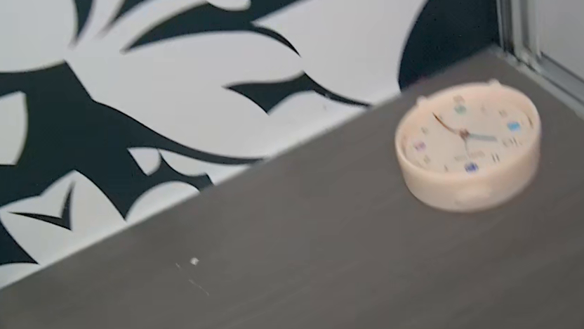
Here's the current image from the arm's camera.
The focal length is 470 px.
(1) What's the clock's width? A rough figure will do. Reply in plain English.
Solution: Roughly 12 centimetres.
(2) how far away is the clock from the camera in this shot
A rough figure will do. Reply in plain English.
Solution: It's 43 centimetres away.
